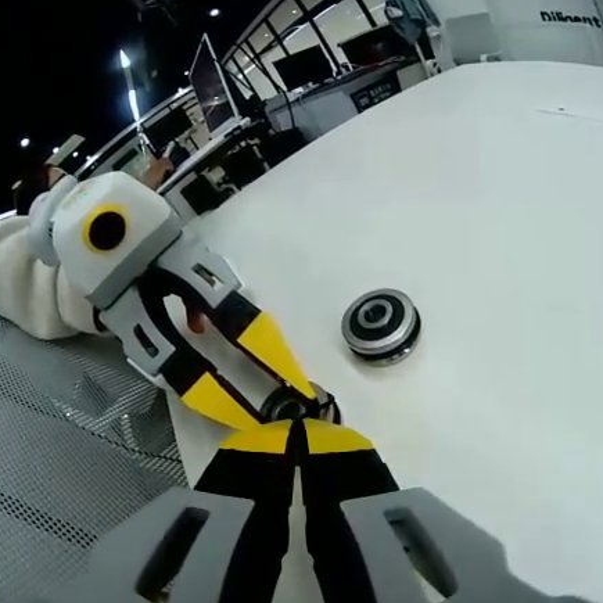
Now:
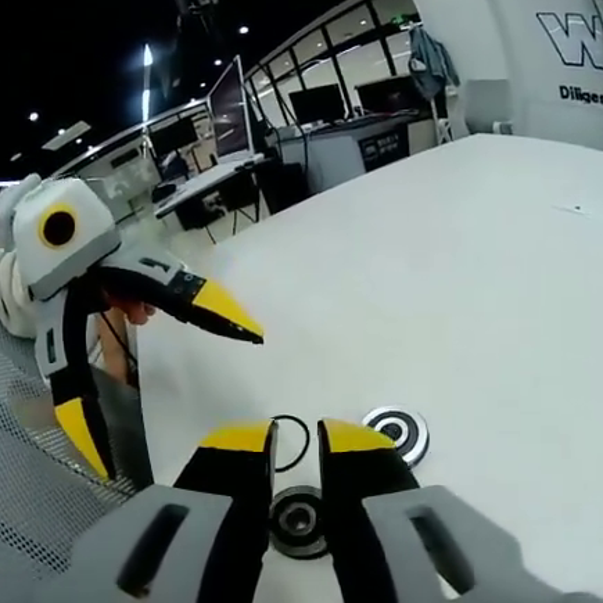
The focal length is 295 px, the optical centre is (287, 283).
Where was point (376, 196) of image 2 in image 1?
[363, 133]
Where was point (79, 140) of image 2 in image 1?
[76, 153]
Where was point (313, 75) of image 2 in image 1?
[295, 41]
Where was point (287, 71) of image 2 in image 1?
[268, 43]
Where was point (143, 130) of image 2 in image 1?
[137, 129]
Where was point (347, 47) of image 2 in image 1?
[322, 9]
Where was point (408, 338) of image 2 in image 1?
[394, 240]
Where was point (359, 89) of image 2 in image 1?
[343, 46]
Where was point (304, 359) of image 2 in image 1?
[298, 277]
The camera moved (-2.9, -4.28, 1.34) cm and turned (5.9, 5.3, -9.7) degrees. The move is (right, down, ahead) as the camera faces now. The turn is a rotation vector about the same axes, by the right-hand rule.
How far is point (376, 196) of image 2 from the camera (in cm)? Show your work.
Same point in image 1: (363, 133)
Lens distortion: too large to triangulate
Depth by eye ≈ 51.7 cm
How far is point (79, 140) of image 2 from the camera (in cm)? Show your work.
Same point in image 1: (76, 153)
Lens distortion: too large to triangulate
Depth by eye ≈ 403.4 cm
